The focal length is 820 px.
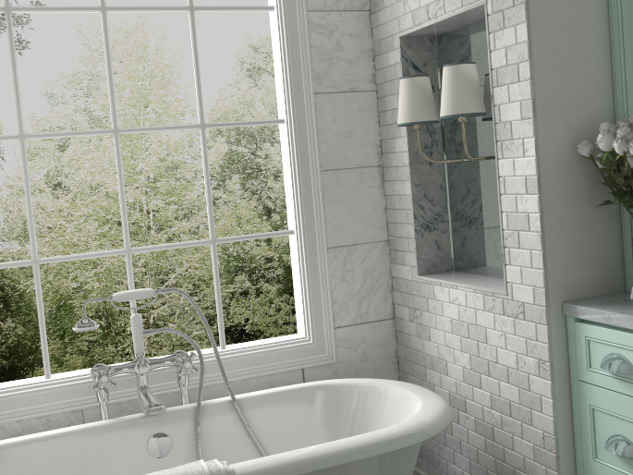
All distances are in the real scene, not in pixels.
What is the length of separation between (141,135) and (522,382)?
629 cm

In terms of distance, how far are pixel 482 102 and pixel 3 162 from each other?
620cm

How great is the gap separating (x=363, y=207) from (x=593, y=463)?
161 centimetres

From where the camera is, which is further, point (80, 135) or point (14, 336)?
point (14, 336)

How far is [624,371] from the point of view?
264cm

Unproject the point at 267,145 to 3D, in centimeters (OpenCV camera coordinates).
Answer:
(-54, -102, 909)

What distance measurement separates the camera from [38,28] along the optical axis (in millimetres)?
8154

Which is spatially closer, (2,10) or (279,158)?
(2,10)

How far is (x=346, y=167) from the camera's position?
12.8ft

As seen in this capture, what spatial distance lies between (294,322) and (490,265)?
5926 mm

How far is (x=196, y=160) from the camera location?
28.9ft

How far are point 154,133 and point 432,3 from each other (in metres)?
5.69

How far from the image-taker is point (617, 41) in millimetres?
2912

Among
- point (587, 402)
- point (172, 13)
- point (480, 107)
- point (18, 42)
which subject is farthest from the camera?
point (172, 13)

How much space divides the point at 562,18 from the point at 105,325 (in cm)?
665

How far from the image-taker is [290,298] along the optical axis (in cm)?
928

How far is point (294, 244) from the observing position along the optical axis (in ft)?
12.7

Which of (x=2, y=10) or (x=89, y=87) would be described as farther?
(x=89, y=87)

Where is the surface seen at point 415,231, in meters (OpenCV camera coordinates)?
(0.45, -0.03, 3.74)

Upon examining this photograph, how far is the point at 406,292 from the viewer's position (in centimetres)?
390

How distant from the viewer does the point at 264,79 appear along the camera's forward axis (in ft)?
29.7

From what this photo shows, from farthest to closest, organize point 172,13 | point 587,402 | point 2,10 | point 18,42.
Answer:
point 172,13 > point 18,42 > point 2,10 > point 587,402

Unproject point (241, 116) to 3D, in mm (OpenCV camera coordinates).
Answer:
(-820, -1323, 8968)
